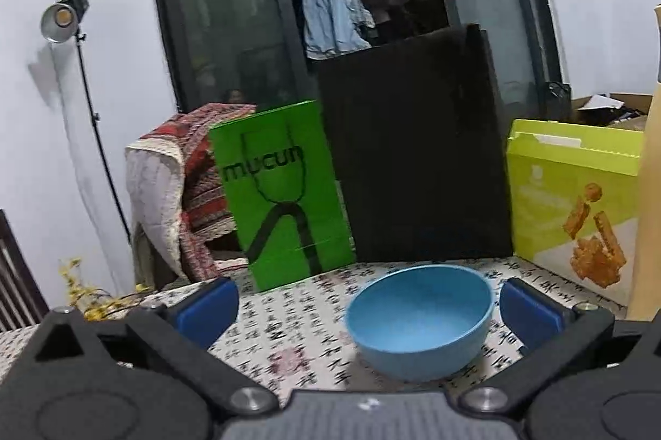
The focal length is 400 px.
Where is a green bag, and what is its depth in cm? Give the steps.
Pixel: (275, 165)
Endpoints: (260, 113), (307, 276)
Size in the image = √((307 − 260)² + (276 − 113)²) = 170 px
Physical size ≈ 27.3 cm
Distance = focal length × physical size / size in the image = 400 × 27.3 / 170 = 64.2 cm
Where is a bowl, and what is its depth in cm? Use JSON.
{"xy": [418, 324], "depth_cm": 44.0}
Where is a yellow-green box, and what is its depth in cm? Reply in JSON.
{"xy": [572, 177], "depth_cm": 42.1}
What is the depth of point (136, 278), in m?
1.244
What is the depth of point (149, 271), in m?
1.209
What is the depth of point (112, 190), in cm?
157.6
